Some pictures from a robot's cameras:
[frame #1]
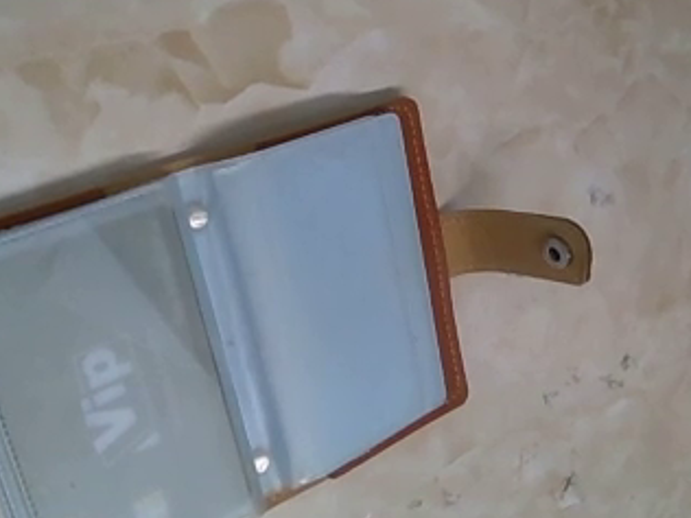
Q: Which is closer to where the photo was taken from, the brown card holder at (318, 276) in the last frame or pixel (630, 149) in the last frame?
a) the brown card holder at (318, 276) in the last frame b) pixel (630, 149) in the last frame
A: a
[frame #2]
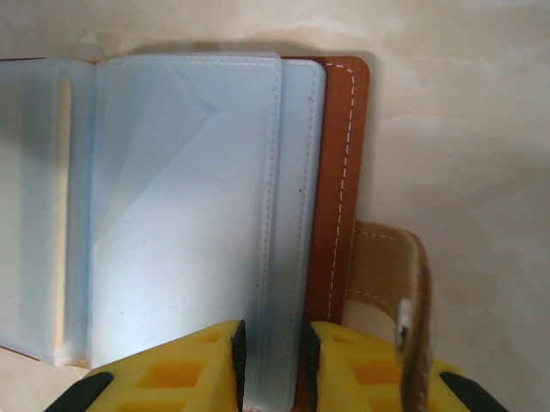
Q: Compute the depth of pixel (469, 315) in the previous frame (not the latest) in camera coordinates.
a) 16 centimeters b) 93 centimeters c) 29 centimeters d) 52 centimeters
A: c
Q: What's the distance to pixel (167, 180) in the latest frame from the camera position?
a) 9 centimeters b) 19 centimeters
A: a
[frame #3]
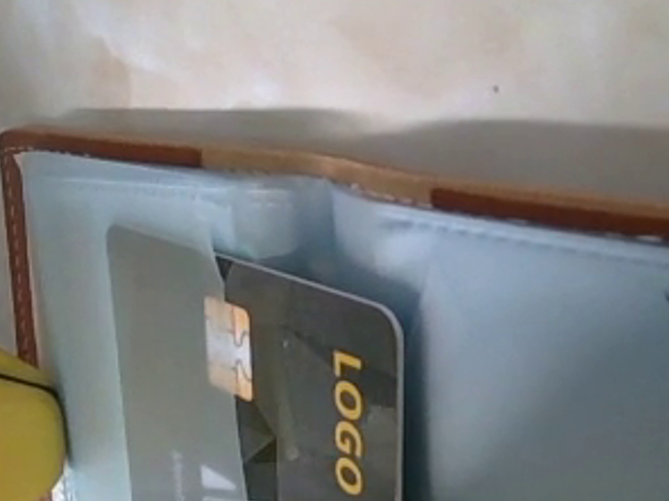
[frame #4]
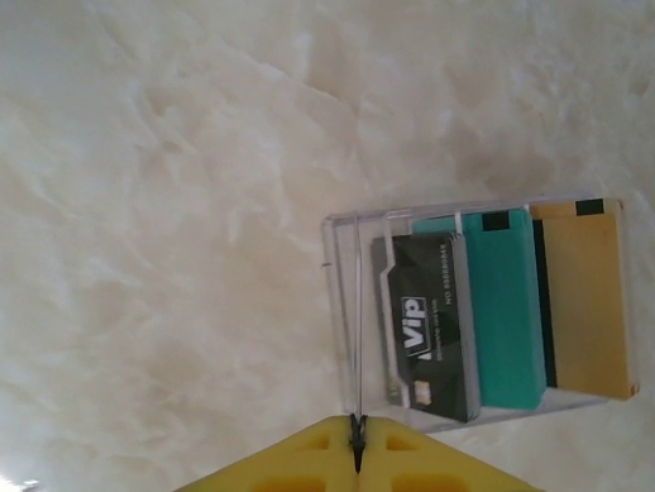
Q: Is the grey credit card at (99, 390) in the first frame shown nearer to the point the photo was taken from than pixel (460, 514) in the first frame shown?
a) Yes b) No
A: a
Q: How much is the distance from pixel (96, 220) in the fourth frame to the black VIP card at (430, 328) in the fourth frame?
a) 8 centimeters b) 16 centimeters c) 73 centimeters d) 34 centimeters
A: b
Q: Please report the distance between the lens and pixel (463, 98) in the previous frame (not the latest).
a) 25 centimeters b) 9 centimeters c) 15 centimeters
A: b
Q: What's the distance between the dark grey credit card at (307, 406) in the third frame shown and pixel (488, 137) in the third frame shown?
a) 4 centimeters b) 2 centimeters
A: a
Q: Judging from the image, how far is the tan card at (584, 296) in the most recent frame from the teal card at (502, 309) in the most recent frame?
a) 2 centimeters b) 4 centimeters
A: b
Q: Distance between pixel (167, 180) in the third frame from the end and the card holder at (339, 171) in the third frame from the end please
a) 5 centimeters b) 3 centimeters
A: a
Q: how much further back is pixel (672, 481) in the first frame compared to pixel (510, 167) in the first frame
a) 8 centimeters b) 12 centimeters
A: a
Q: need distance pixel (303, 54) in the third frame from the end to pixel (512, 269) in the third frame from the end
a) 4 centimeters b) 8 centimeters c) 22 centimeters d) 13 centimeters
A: b
